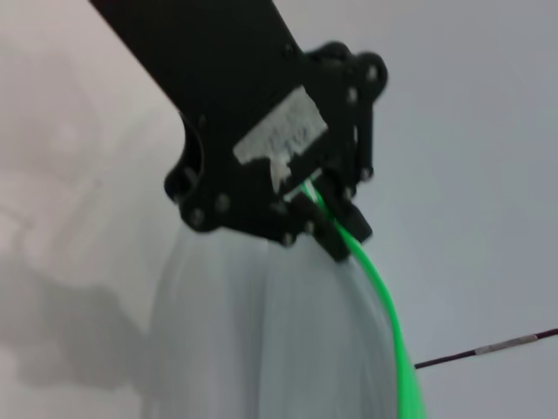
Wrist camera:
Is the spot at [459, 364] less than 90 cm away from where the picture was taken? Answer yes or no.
Yes
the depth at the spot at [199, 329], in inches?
13.9 in
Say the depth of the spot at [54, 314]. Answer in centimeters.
28.2 cm
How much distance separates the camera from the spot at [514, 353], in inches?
14.5 in
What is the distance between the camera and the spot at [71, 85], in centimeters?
34.8 cm
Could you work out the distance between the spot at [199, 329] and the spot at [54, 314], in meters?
0.099 m
